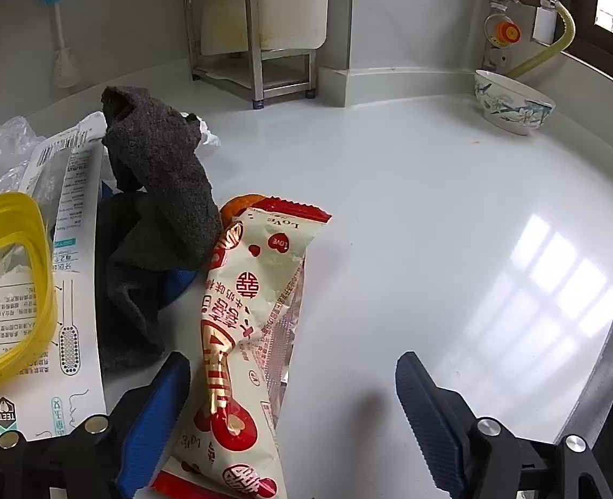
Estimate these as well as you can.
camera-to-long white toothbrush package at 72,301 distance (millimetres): 97
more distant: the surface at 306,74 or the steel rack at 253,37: surface at 306,74
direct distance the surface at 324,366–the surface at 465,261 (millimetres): 106
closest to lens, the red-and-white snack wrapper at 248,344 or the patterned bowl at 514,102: red-and-white snack wrapper
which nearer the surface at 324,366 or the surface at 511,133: surface at 324,366
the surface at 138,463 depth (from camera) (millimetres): 63
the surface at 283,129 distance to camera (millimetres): 295
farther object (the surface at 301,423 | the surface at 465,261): surface at 465,261
